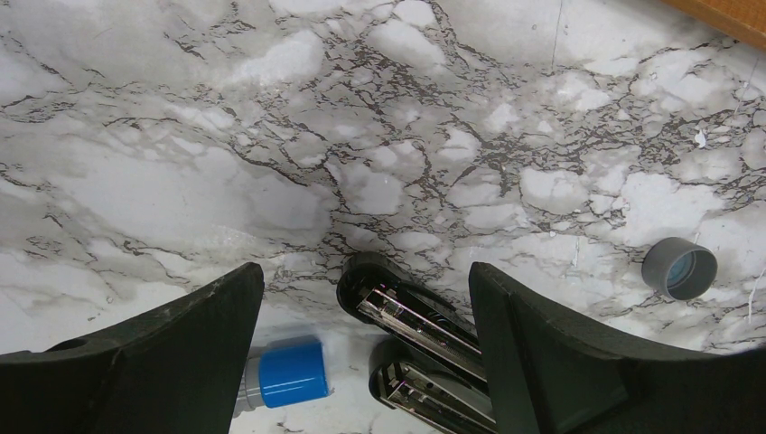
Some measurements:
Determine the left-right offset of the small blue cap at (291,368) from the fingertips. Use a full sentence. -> The lateral offset of the small blue cap at (291,368) from the gripper fingertips is 39 mm left.
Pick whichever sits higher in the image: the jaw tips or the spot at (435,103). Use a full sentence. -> The spot at (435,103) is higher in the image.
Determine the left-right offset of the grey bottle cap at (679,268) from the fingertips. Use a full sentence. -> The lateral offset of the grey bottle cap at (679,268) from the gripper fingertips is 177 mm right.
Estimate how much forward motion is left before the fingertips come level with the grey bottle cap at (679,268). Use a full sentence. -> The axial distance from the jaws to the grey bottle cap at (679,268) is 40 mm.
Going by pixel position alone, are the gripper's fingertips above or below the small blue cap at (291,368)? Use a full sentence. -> In the image, the gripper's fingertips are above the small blue cap at (291,368).
